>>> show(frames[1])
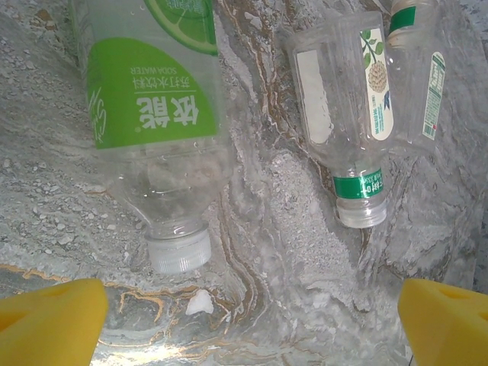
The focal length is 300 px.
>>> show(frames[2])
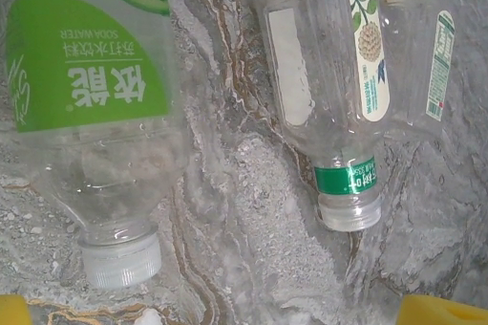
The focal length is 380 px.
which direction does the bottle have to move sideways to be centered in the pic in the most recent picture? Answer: Right
